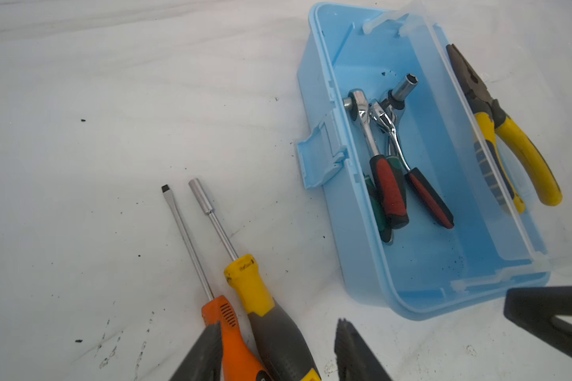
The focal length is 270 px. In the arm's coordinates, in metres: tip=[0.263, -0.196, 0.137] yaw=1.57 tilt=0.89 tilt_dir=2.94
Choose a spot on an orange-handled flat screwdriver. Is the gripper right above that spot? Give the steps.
Orange-handled flat screwdriver: at (248, 370)
Where the gripper would land: (242, 325)
Gap right in the picture ~ 0.004 m
Gap up in the picture ~ -0.025 m
Picture right, in the arm's axes = (cos(yaw), sin(yaw)) = (cos(1.57), sin(1.57)) = (0.001, 1.000)
Picture up, in the arm's axes = (-sin(yaw), cos(yaw)) = (-1.000, 0.001)
Move = gap right * picture right + gap up * picture up = 0.004 * (0.001, 1.000) + (-0.025) * (-1.000, 0.001) = (0.025, 0.004) m
New position = tip + move = (0.263, -0.196) + (0.025, 0.004) = (0.288, -0.192) m
Distance to move = sqrt(0.025**2 + 0.004**2) = 0.025 m
Lined up (within 0.02 m)? 0.025 >= 0.02, so no
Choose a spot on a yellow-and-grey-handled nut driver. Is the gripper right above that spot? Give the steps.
Yellow-and-grey-handled nut driver: at (277, 338)
Where the gripper would land: (242, 325)
Gap right in the picture ~ 0.023 m
Gap up in the picture ~ -0.008 m
Picture right, in the arm's axes = (cos(yaw), sin(yaw)) = (cos(1.57), sin(1.57)) = (0.001, 1.000)
Picture up, in the arm's axes = (-sin(yaw), cos(yaw)) = (-1.000, 0.001)
Move = gap right * picture right + gap up * picture up = 0.023 * (0.001, 1.000) + (-0.008) * (-1.000, 0.001) = (0.008, 0.023) m
New position = tip + move = (0.263, -0.196) + (0.008, 0.023) = (0.271, -0.173) m
Distance to move = sqrt(0.008**2 + 0.023**2) = 0.024 m
Lined up (within 0.02 m)? 0.024 >= 0.02, so no
